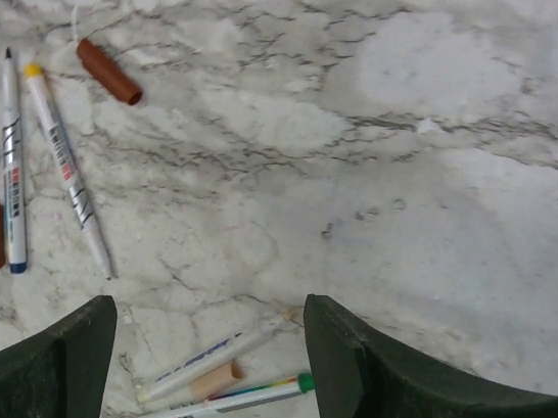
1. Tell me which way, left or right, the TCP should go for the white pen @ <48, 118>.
left
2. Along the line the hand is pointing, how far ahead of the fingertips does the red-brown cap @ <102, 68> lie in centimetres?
14
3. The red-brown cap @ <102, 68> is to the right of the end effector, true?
no
